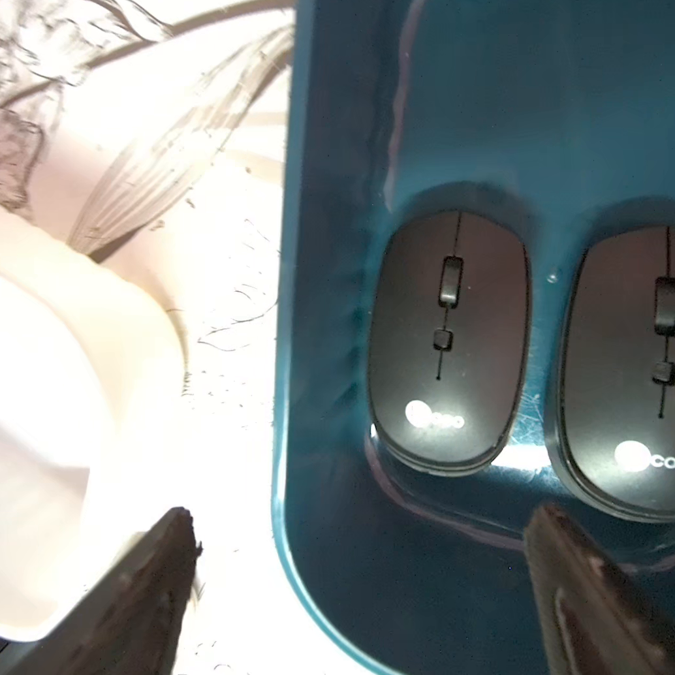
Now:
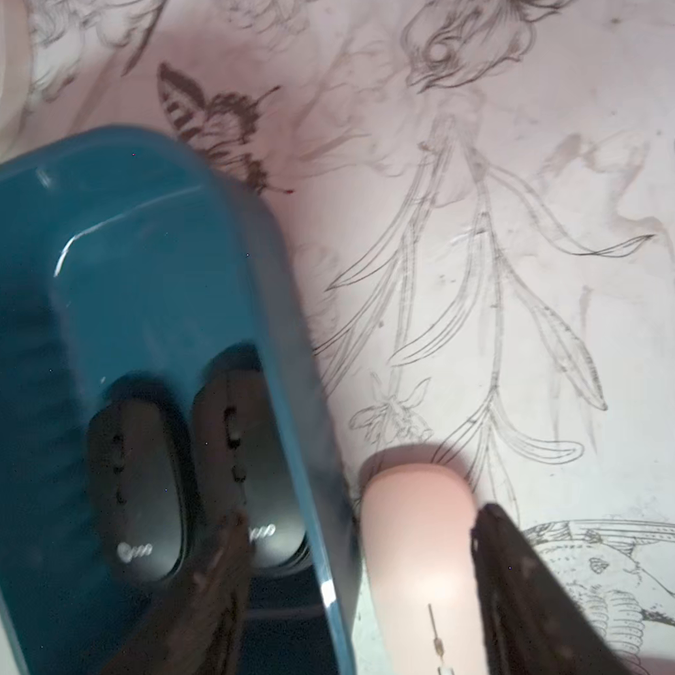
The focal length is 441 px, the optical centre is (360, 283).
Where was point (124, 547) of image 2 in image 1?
[419, 407]
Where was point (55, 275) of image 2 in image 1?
[415, 6]
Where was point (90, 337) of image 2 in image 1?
[425, 114]
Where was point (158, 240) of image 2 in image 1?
[608, 0]
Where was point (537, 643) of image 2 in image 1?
on the gripper
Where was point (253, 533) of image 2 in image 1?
[656, 460]
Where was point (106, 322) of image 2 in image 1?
[462, 100]
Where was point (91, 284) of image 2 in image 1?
[462, 35]
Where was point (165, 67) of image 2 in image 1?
out of view
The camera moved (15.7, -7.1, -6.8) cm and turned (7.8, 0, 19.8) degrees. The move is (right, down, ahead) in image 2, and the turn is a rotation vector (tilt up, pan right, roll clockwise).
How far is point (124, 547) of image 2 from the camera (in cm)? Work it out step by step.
In image 1: (419, 407)
Lens distortion: small, but non-square pixels can throw off triangulation
Depth ≈ 22.4 cm
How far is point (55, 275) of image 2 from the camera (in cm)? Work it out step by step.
In image 1: (415, 6)
Lens distortion: small, but non-square pixels can throw off triangulation
Depth ≈ 24.1 cm
